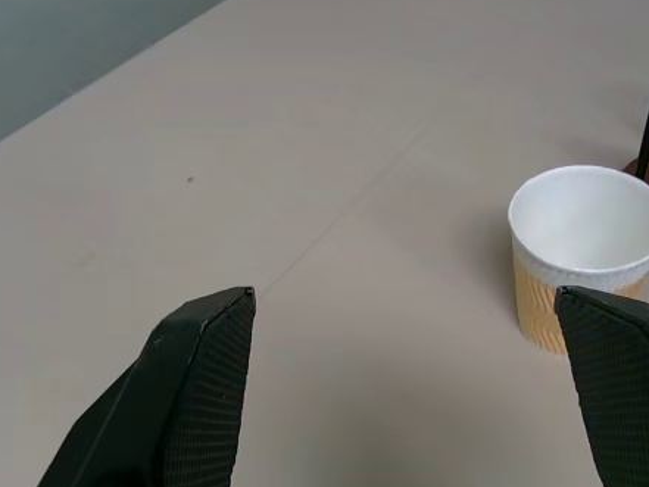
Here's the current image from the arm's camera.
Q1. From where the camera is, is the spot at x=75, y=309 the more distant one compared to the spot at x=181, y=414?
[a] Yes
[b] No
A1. a

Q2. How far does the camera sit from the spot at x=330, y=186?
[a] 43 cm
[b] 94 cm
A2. a

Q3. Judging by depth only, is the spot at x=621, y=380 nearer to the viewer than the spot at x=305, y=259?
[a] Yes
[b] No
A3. a

